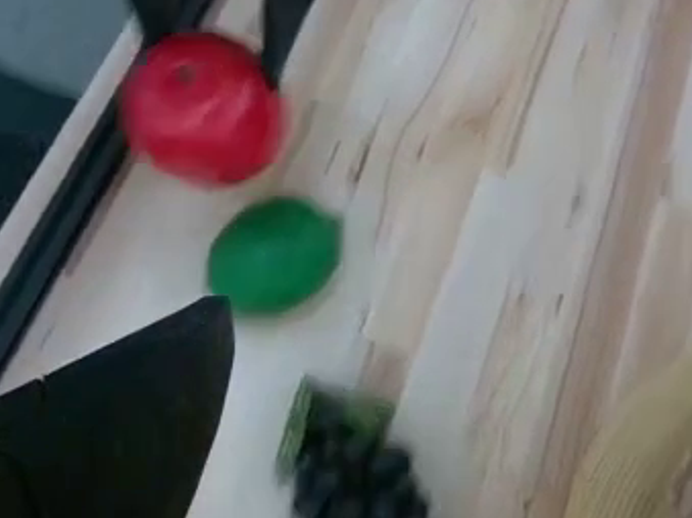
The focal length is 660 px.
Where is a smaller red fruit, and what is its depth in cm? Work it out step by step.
Position in the image: (201, 102)
Edges: (125, 81), (282, 133)
Apparent size = √((282 - 125)² + (133 - 81)²) = 165 px
True size ≈ 8.3 cm
Depth = focal length · true size / apparent size = 660 · 8.3 / 165 = 33.2 cm
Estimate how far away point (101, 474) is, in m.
0.070
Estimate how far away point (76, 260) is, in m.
0.414
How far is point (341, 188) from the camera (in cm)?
45.6
